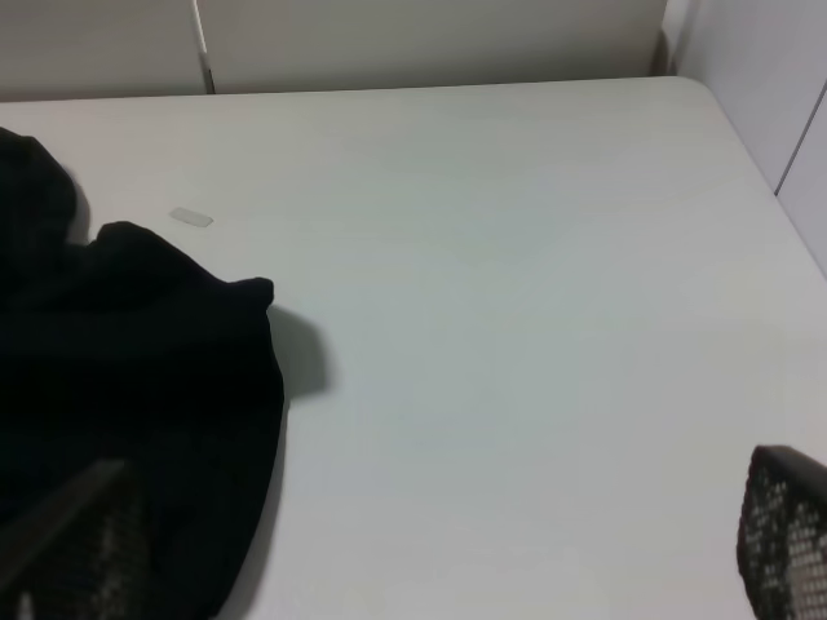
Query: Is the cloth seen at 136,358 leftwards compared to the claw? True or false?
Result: True
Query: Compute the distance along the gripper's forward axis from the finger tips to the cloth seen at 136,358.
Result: Approx. 30.7 cm
